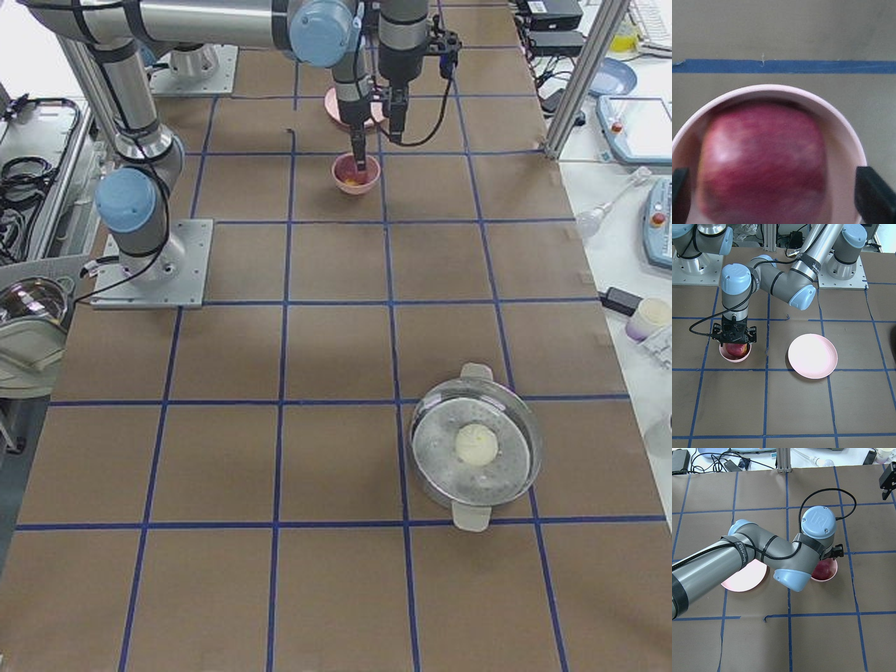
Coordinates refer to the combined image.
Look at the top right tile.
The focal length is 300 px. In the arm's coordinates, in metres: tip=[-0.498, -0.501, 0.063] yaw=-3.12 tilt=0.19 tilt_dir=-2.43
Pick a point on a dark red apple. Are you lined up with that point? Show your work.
Dark red apple: pixel (760, 166)
Where the gripper would land: (771, 179)
Gap right in the image ≈ -0.007 m
Gap up in the image ≈ 0.008 m
Image right, in the arm's axes = (cos(yaw), sin(yaw)) = (cos(-3.12), sin(-3.12)) = (-1.000, -0.022)
Image up, in the arm's axes = (-sin(yaw), cos(yaw)) = (0.022, -1.000)
Move = gap right * image right + gap up * image up = -0.007 * (-1.000, -0.022) + 0.008 * (0.022, -1.000) = (0.007, -0.008) m
Goal = tip + move = (-0.498, -0.501) + (0.007, -0.008) = (-0.491, -0.509) m
Length of the move = sqrt(0.007^2 + (-0.008)^2) = 0.011 m
Lined up (within 0.02 m)? 0.011 < 0.02, so yes
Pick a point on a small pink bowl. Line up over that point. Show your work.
Small pink bowl: pixel (676, 153)
Where the gripper would land: (771, 179)
Gap right in the image ≈ -0.052 m
Gap up in the image ≈ 0.013 m
Image right, in the arm's axes = (cos(yaw), sin(yaw)) = (cos(-3.12), sin(-3.12)) = (-1.000, -0.022)
Image up, in the arm's axes = (-sin(yaw), cos(yaw)) = (0.022, -1.000)
Move = gap right * image right + gap up * image up = -0.052 * (-1.000, -0.022) + 0.013 * (0.022, -1.000) = (0.052, -0.012) m
Goal = tip + move = (-0.498, -0.501) + (0.052, -0.012) = (-0.446, -0.513) m
Length of the move = sqrt(0.052^2 + (-0.012)^2) = 0.053 m
Already lined up (within 0.02 m)? 0.053 >= 0.02, so no
